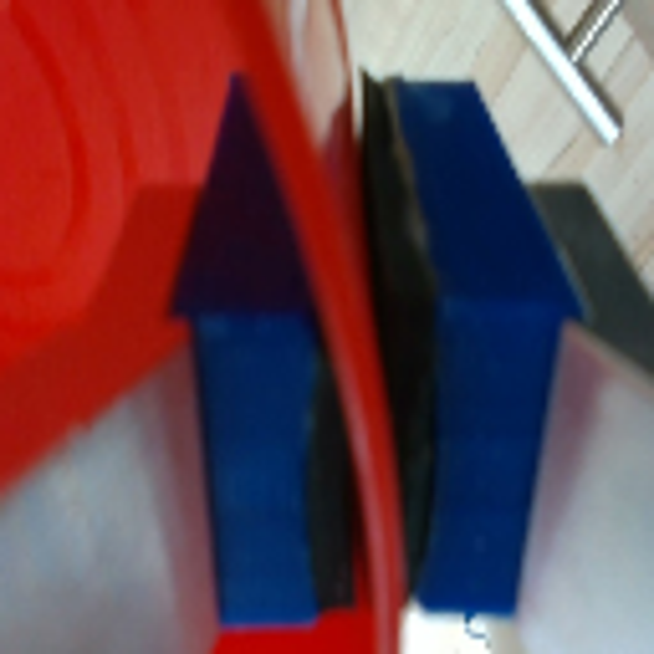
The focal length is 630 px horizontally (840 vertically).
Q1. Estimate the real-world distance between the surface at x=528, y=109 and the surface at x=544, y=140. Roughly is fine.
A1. around 1 in

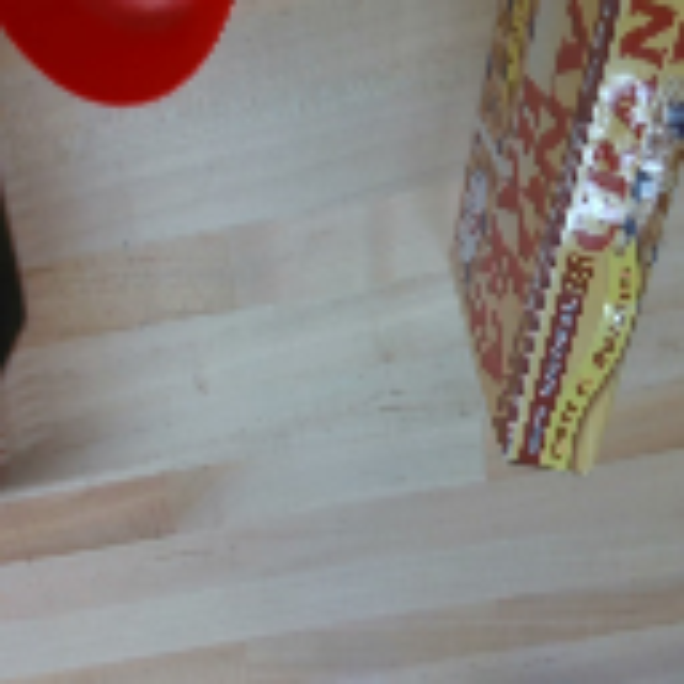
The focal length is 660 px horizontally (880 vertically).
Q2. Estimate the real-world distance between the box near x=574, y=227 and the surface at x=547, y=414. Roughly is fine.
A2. around 2 in

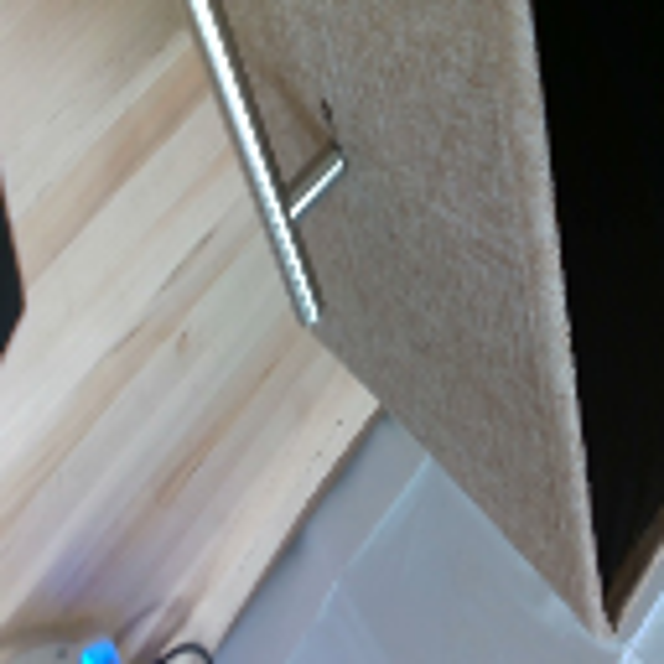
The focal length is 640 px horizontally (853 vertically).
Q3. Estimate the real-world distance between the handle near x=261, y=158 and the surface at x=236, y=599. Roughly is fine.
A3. around 21 in

